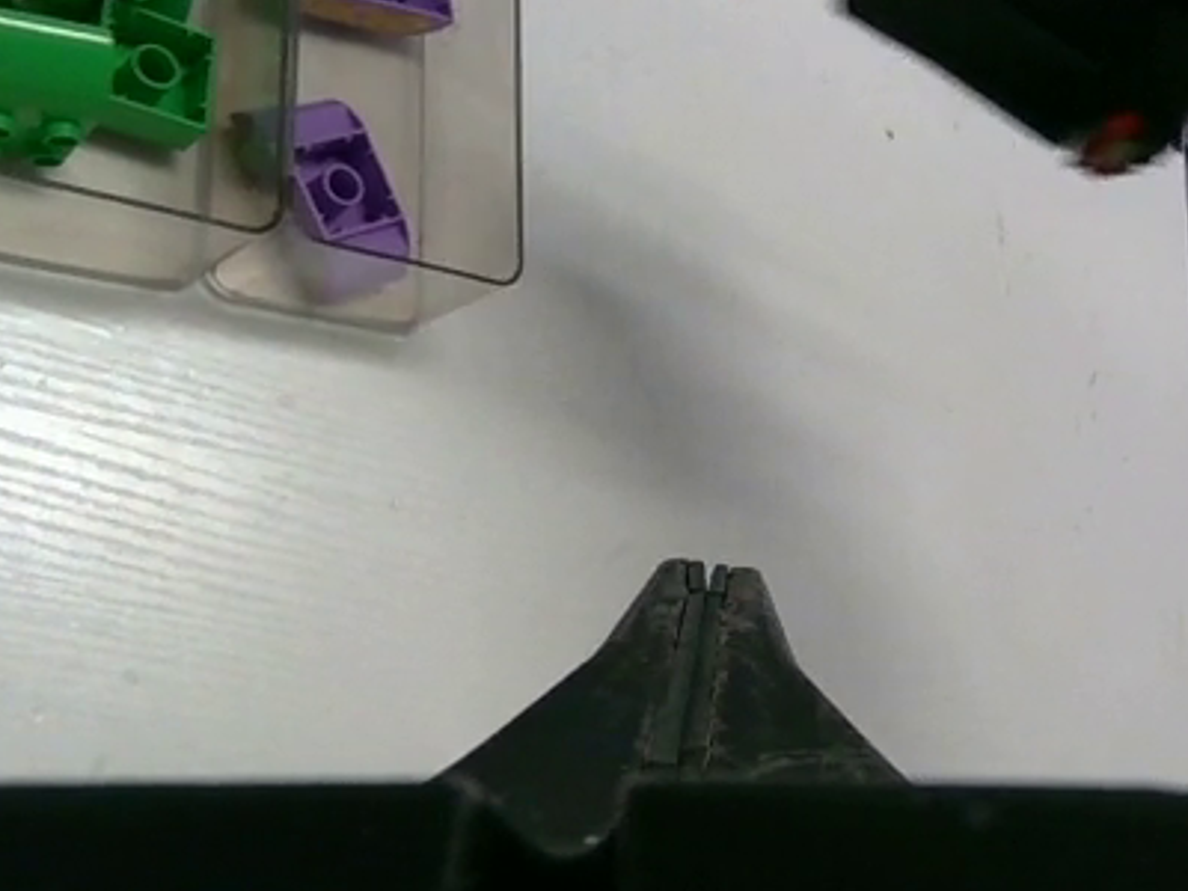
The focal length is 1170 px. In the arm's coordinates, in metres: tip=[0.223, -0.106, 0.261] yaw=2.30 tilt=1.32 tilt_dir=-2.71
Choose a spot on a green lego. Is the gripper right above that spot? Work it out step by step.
Green lego: pixel (164, 78)
Going straight down, the gripper lands at: (47, 708)
Offset right in the image ≈ -0.007 m (measured in the arm's xy plane; from this camera angle, the point appears right of the landing spot)
Offset up in the image ≈ 0.183 m
Image right, in the arm's axes = (cos(yaw), sin(yaw)) = (cos(2.30), sin(2.30)) = (-0.666, 0.746)
Image up, in the arm's axes = (-sin(yaw), cos(yaw)) = (-0.746, -0.666)
Move = offset right · image right + offset up · image up = -0.007 · (-0.666, 0.746) + 0.183 · (-0.746, -0.666) = (-0.132, -0.127) m
New position = tip + move = (0.223, -0.106) + (-0.132, -0.127) = (0.091, -0.233) m
Distance to move = √((-0.132)² + (-0.127)²) = 0.183 m
Lined up (within 0.02 m)? 0.183 ≥ 0.02, so no
